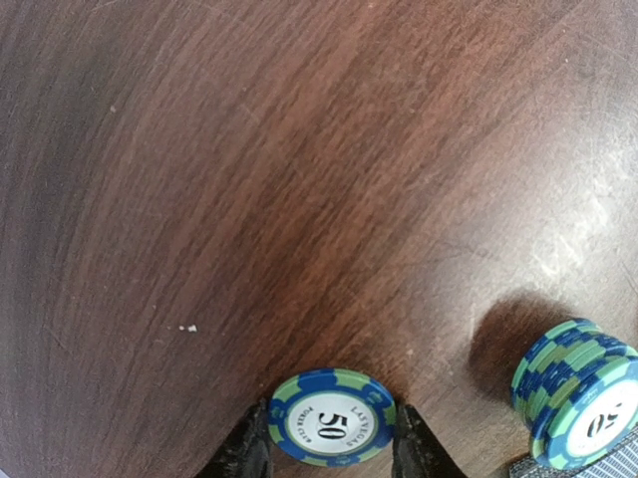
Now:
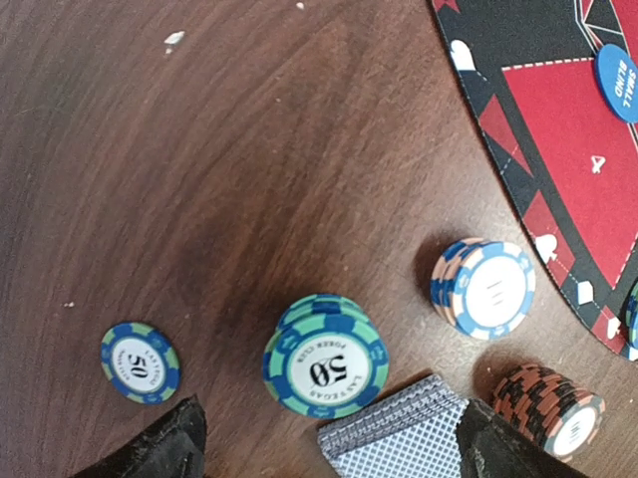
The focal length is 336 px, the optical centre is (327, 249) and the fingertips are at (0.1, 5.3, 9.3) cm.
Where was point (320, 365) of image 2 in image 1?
[601, 416]
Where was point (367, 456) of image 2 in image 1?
out of view
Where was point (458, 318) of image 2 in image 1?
out of view
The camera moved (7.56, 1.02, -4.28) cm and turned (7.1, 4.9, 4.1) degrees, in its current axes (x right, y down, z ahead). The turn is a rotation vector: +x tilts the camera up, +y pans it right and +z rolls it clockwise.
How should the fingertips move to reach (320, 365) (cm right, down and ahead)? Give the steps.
Match in image 1: (601, 416)
Lens distortion: too large to triangulate
Depth by eye ≈ 10.6 cm
Right of the camera = (x − centre x) × depth ÷ focal length = (320 − 327) × 10.6 ÷ 336 = -0.2 cm
Down from the camera = (y − centre y) × depth ÷ focal length = (365 − 249) × 10.6 ÷ 336 = 3.7 cm
Offset = (right, down, depth) − fingertips = (-0.2, 3.7, 10.6) − (0.1, 5.3, 9.3) = (-0.3, -1.6, 1.3) cm
Between the fingers? no
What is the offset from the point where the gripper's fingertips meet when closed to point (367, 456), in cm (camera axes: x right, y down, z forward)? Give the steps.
Match in image 1: out of view, so can't triangulate
Depth by eye ≈ 12.6 cm
Right of the camera ≈ 1.7 cm
Down from the camera ≈ 9.0 cm
Offset = (right, down, depth) − fingertips = (1.7, 9.0, 12.6) − (0.1, 5.3, 9.3) = (1.6, 3.7, 3.3) cm
Between the fingers? no
